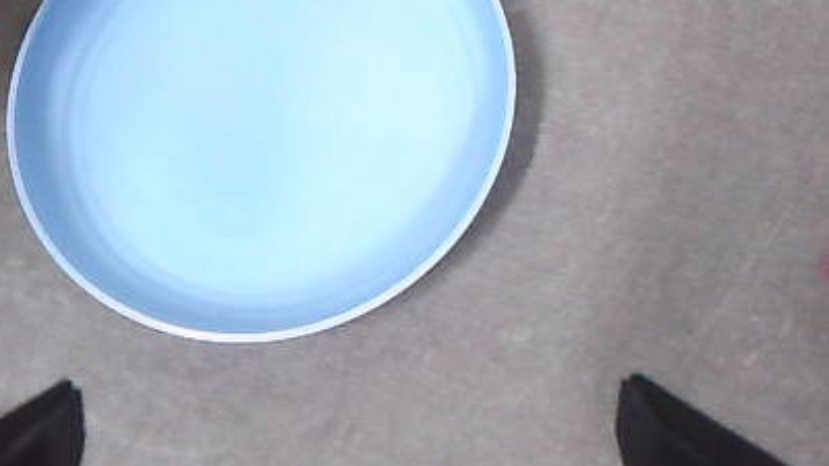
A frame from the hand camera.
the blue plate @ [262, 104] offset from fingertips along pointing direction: 26.2 cm.
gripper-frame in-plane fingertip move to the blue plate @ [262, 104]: 3.6 cm to the left and 3.5 cm down.
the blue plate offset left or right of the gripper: 3.6 cm to the left.
